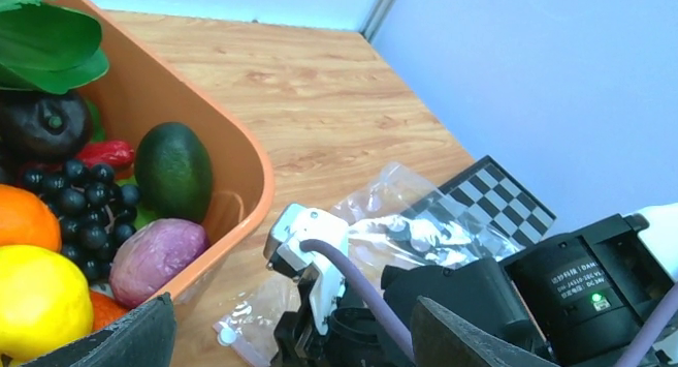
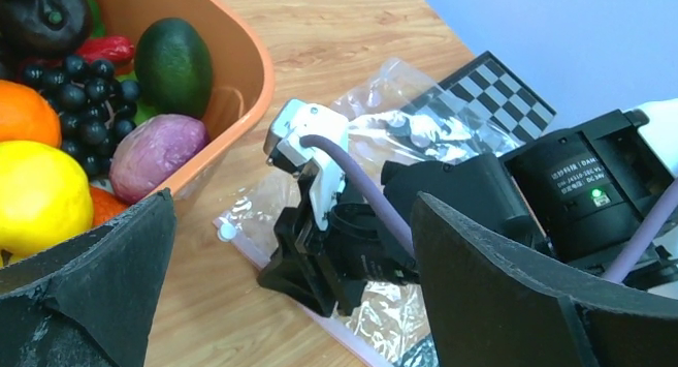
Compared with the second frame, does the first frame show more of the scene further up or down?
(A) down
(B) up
(B) up

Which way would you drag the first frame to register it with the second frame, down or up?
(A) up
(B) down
(A) up

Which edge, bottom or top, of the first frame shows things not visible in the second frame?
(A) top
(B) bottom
(A) top

